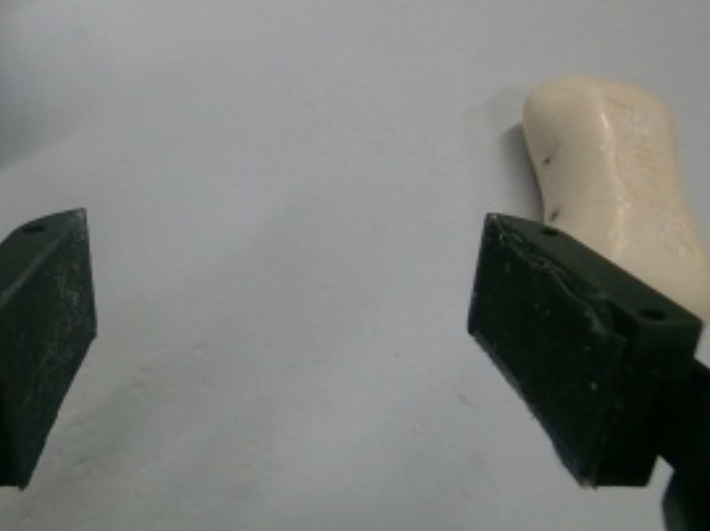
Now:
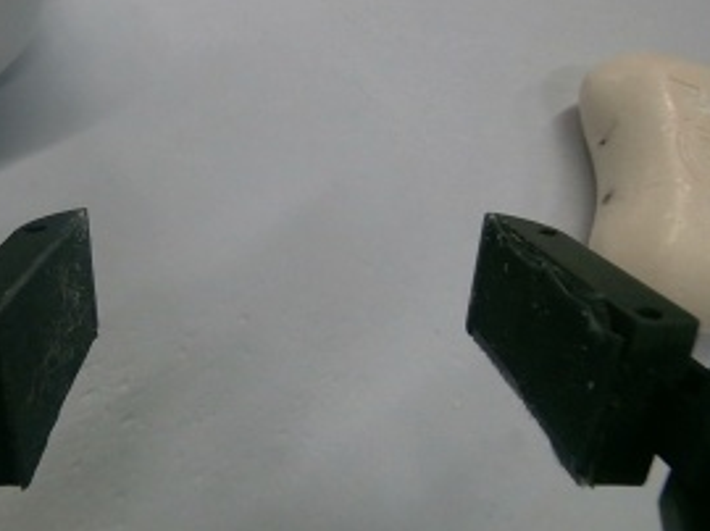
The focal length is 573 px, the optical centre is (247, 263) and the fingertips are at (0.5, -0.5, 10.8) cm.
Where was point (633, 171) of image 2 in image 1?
[577, 189]
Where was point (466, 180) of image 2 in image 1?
[419, 198]
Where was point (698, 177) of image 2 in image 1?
[636, 195]
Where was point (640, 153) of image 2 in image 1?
[582, 172]
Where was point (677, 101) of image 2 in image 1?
[613, 121]
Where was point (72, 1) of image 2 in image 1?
[16, 22]
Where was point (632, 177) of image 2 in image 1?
[576, 195]
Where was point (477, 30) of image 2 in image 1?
[421, 51]
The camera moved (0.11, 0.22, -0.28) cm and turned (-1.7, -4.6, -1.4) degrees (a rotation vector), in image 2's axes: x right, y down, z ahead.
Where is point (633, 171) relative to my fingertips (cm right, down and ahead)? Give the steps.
Match in image 1: (577, 189)
Lens distortion: small, but there's too little parallax to triangulate reliably
Estimated depth ≈ 16.8 cm
Right of the camera = (x - centre x) · depth / focal length = (633 - 247) · 16.8 / 573 = 11.3 cm
Down from the camera = (y - centre y) · depth / focal length = (171 - 263) · 16.8 / 573 = -2.7 cm
From the fingertips = (right, down, depth) - fingertips = (11.3, -2.7, 16.8) - (0.5, -0.5, 10.8) = (10.8, -2.2, 6.0) cm
If I closed now, would that point be between the fingertips? no
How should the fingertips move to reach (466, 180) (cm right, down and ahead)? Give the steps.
Match in image 1: (419, 198)
Lens distortion: small
With the camera's turn undone = (419, 198) rotated by (1.7, 4.6, 1.4) degrees = (473, 184)
Parallax in x = 473 - 466 = 7 px, too small to triangulate
Estimated depth ≈ 18.9 cm
Right of the camera = (x - centre x) · depth / focal length = (466 - 247) · 18.9 / 573 = 7.2 cm
Down from the camera = (y - centre y) · depth / focal length = (180 - 263) · 18.9 / 573 = -2.7 cm
From the fingertips = (right, down, depth) - fingertips = (7.2, -2.7, 18.9) - (0.5, -0.5, 10.8) = (6.7, -2.2, 8.1) cm
If I closed now, would that point be between the fingertips? no
